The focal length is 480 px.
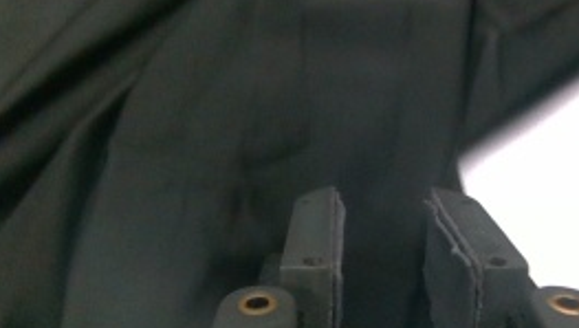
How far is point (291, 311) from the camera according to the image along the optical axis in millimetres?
67

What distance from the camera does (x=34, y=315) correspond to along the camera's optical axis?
0.374 ft

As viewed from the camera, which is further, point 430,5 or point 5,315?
point 430,5

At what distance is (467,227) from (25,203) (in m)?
0.11

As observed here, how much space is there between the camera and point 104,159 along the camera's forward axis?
13.4cm

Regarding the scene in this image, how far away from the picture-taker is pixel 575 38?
132 mm

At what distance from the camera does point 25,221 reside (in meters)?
0.12

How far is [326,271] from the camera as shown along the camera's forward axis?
72mm

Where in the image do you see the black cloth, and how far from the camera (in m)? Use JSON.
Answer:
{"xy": [208, 100], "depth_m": 0.138}

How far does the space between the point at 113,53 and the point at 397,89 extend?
3.29 inches

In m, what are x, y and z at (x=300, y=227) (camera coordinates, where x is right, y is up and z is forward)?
(0.002, -0.011, 0.085)

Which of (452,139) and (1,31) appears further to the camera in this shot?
(1,31)

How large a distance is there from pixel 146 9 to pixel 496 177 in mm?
111

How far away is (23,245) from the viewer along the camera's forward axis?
0.388 ft

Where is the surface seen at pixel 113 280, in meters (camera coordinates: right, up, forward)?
(-0.041, -0.028, 0.116)

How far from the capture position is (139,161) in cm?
13.0

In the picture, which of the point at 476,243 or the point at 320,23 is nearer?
the point at 476,243

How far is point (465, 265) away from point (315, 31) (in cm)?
9.3
